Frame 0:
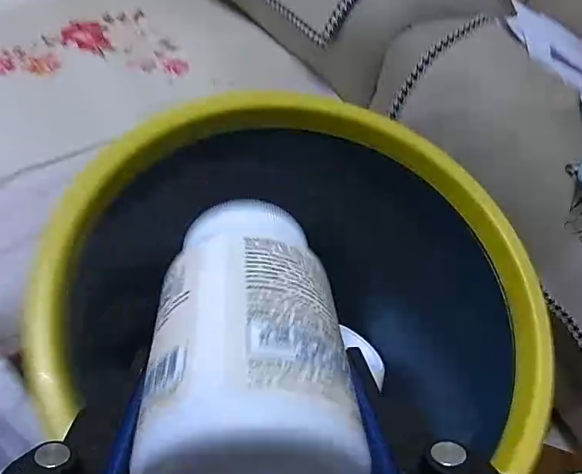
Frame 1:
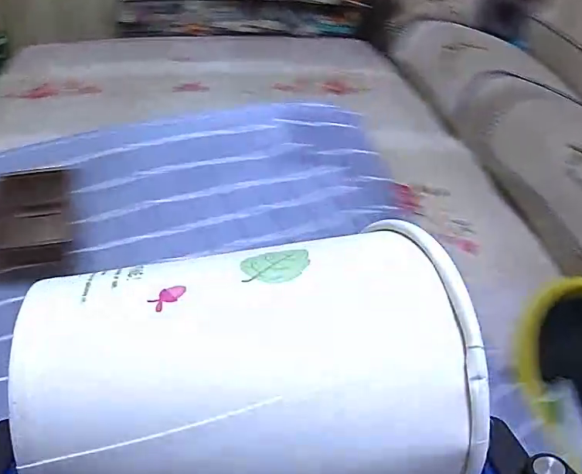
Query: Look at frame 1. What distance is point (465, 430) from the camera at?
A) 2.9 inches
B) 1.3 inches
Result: A
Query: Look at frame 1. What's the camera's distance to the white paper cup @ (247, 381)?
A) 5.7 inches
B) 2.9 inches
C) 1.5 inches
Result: B
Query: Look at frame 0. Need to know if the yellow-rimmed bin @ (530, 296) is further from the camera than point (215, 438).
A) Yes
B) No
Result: A
